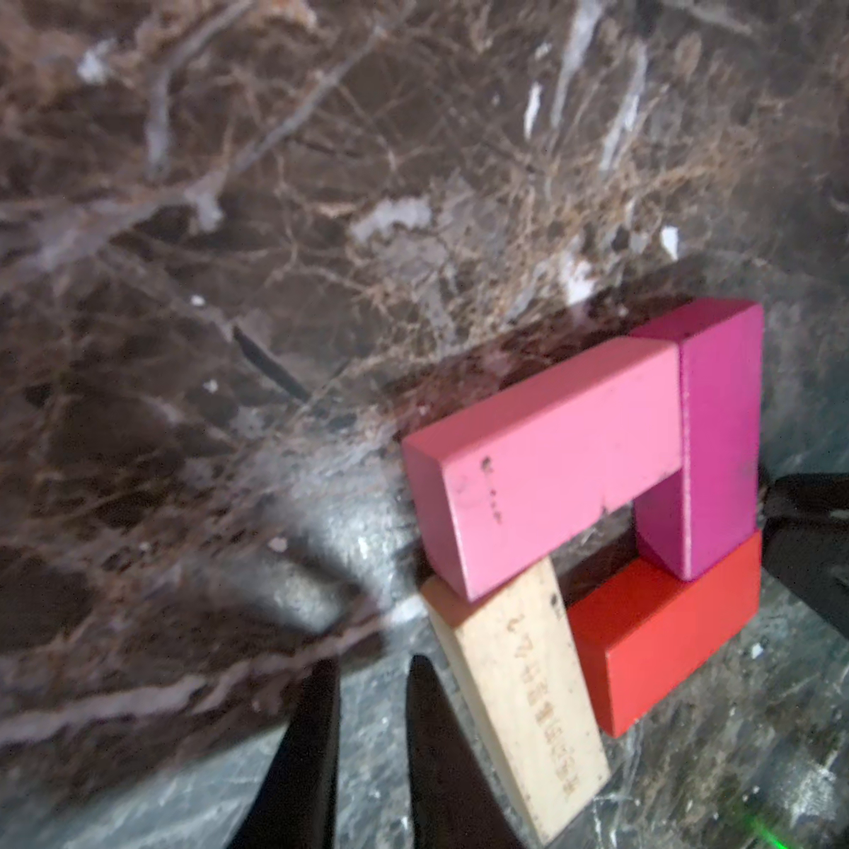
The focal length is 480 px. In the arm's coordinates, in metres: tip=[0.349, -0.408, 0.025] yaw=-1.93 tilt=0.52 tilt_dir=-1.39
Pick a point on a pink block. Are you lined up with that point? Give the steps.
Pink block: at (547, 465)
Spot straight below the gripper: (357, 665)
Error right in the image: about 0.032 m
Error up in the image: about 0.041 m
Image right, in the arm's axes = (cos(yaw), sin(yaw)) = (cos(-1.93), sin(-1.93)) = (-0.352, -0.936)
Image up, in the arm's axes = (-sin(yaw), cos(yaw)) = (0.936, -0.352)
Move = error right * image right + error up * image up = 0.032 * (-0.352, -0.936) + 0.041 * (0.936, -0.352) = (0.027, -0.044) m
New position = tip + move = (0.349, -0.408) + (0.027, -0.044) = (0.376, -0.452) m
Length of the move = sqrt(0.027^2 + (-0.044)^2) = 0.052 m
Lined up (within 0.02 m)? 0.052 >= 0.02, so no
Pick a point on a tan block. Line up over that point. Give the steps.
Tan block: at (516, 684)
Spot straight below the gripper: (357, 665)
Error right in the image: about 0.030 m
Error up in the image: about -0.005 m
Image right, in the arm's axes = (cos(yaw), sin(yaw)) = (cos(-1.93), sin(-1.93)) = (-0.352, -0.936)
Image up, in the arm's axes = (-sin(yaw), cos(yaw)) = (0.936, -0.352)
Move = error right * image right + error up * image up = 0.030 * (-0.352, -0.936) + (-0.005) * (0.936, -0.352) = (-0.015, -0.026) m
New position = tip + move = (0.349, -0.408) + (-0.015, -0.026) = (0.334, -0.434) m
Length of the move = sqrt((-0.015)^2 + (-0.026)^2) = 0.030 m
Lined up before moving (within 0.02 m)? 0.030 >= 0.02, so no
